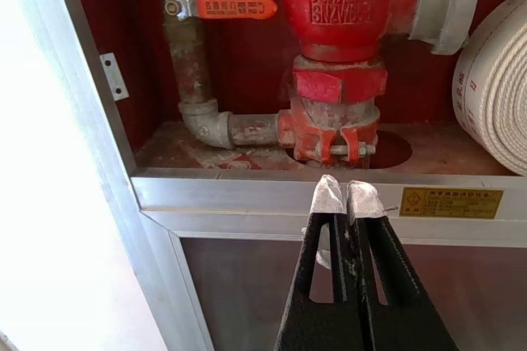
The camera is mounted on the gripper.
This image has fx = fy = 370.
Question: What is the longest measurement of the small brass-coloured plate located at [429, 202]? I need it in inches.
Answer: About 3.7 inches

